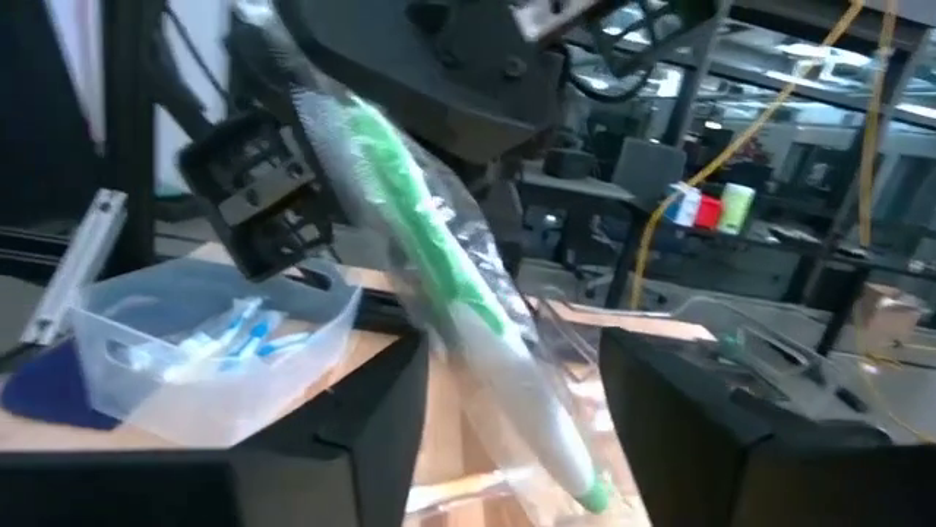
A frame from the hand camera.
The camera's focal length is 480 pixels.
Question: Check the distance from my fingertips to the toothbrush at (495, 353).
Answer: 1.3 centimetres

